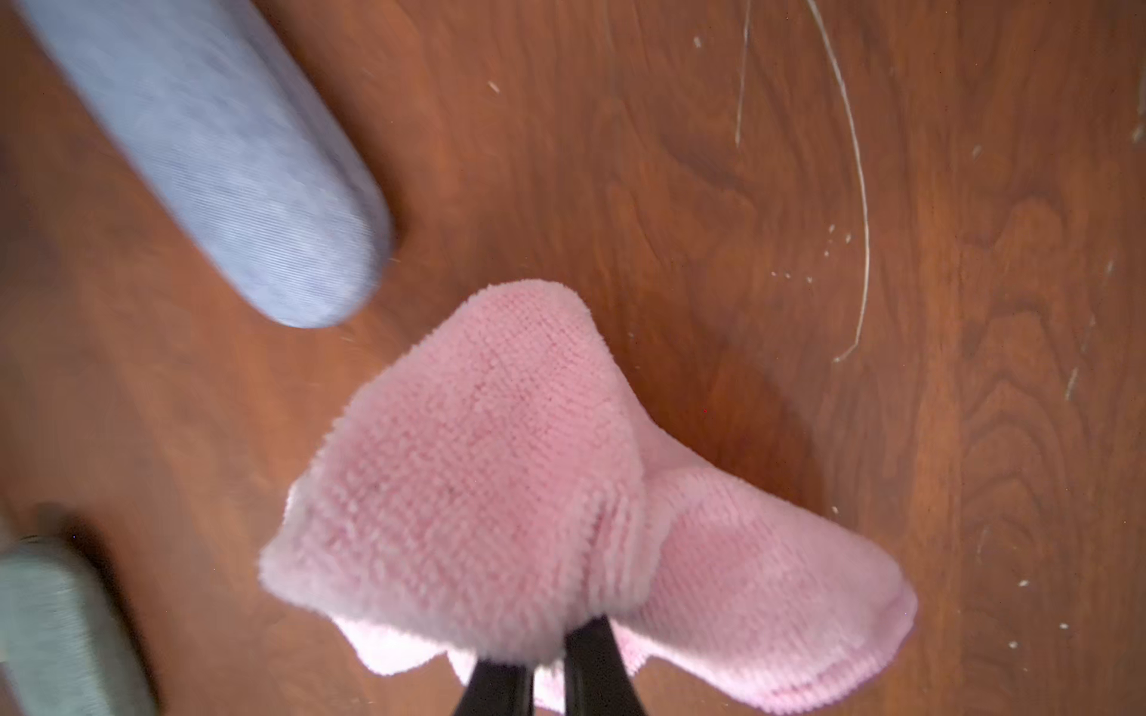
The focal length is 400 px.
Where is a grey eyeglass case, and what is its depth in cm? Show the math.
Pixel: (185, 76)
Endpoints: (148, 184), (300, 70)
Size in the image = √((300 - 148)² + (184 - 70)²) = 190 px
True size ≈ 6.6 cm
Depth = focal length · true size / size in the image = 400 · 6.6 / 190 = 13.9 cm
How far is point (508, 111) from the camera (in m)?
0.15
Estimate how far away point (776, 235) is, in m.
0.14
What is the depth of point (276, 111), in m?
0.13
